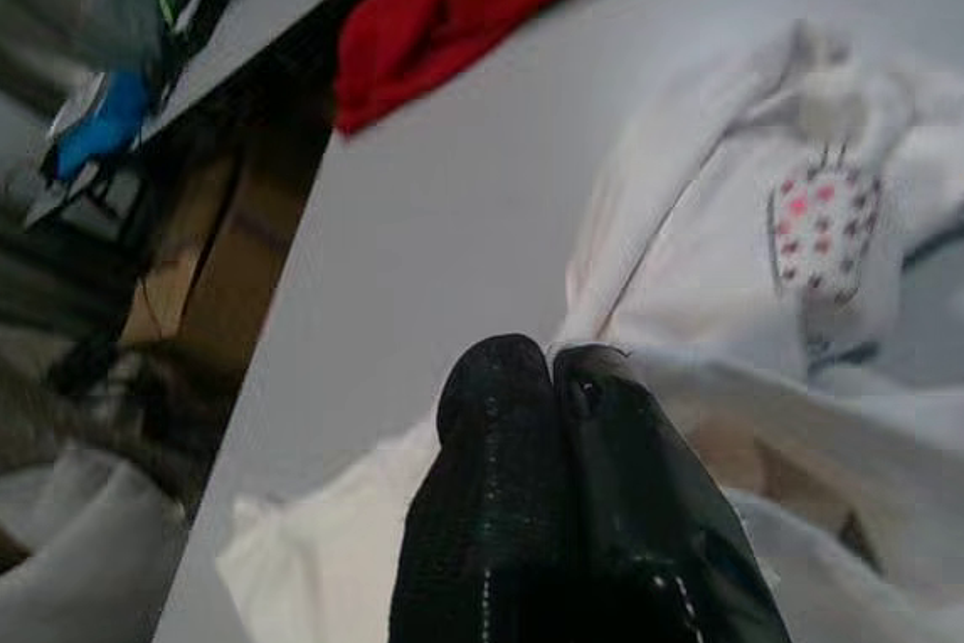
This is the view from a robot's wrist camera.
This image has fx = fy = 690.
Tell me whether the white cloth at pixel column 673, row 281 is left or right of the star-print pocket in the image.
left
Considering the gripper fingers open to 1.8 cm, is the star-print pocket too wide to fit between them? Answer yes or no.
yes
